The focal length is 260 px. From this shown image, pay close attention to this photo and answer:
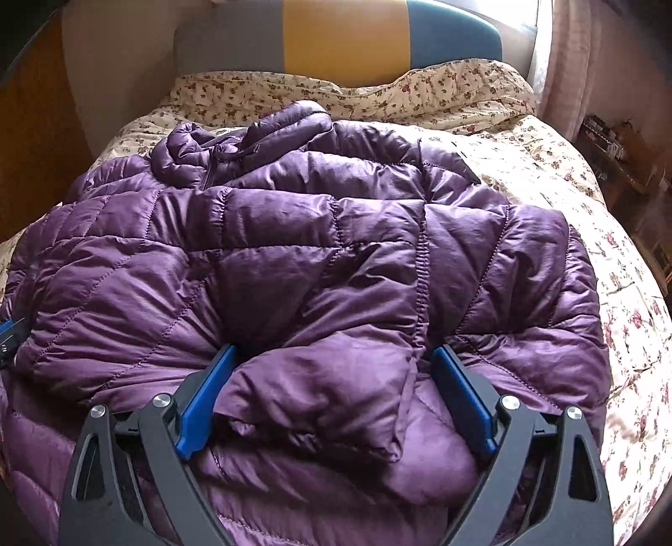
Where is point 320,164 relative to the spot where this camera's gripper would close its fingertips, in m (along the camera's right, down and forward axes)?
(-0.010, -0.112, 0.027)

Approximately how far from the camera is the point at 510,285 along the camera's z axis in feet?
0.352

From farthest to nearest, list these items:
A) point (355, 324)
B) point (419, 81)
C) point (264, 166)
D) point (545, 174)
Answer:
1. point (419, 81)
2. point (545, 174)
3. point (264, 166)
4. point (355, 324)

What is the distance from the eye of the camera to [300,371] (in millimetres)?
78

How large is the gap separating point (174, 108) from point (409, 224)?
0.831 metres

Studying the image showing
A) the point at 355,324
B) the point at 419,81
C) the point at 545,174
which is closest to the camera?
the point at 355,324

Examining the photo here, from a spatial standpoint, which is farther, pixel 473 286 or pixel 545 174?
pixel 545 174

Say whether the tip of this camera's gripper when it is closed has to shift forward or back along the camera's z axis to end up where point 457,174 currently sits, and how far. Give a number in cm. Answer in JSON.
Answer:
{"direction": "forward", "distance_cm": 2.6}

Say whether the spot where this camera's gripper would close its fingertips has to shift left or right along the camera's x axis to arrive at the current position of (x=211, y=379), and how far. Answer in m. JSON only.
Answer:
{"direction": "left", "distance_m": 0.046}

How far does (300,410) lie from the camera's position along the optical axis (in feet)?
0.225

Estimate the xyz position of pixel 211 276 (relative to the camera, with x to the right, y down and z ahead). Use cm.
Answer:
(-5.8, -0.2, 11.1)

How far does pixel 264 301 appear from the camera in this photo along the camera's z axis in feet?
0.341

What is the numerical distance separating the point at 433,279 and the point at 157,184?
21.5 cm

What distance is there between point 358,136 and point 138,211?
0.156m

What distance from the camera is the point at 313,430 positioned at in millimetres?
66

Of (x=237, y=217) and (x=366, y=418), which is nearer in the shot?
(x=366, y=418)

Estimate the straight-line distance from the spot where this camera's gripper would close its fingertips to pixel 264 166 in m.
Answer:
0.135

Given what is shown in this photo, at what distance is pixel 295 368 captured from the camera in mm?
79

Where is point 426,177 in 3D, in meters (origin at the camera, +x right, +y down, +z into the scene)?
(0.060, -0.067, 0.151)

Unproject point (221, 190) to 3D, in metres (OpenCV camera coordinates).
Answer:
(-0.061, -0.048, 0.123)

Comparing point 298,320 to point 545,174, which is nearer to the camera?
point 298,320

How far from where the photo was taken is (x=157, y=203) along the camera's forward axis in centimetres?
11.8

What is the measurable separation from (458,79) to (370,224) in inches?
33.40

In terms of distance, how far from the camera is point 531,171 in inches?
12.75

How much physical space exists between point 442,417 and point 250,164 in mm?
190

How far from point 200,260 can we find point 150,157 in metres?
0.179

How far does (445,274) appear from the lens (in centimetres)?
10.9
